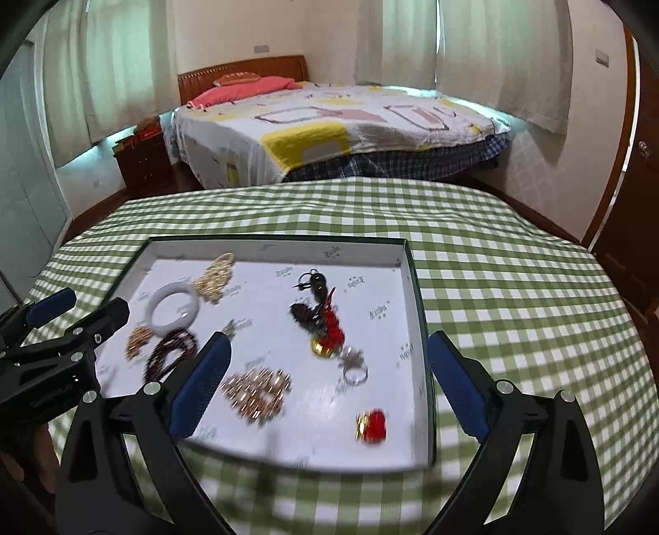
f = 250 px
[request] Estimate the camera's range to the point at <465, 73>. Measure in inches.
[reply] 40.2in
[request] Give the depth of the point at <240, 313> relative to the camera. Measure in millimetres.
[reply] 232mm
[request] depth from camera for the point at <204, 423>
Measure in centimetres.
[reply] 15.2cm
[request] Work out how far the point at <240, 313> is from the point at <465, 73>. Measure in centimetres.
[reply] 168.1cm
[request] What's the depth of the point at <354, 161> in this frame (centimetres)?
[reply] 59.4cm
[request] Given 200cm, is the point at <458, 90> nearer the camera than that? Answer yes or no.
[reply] yes
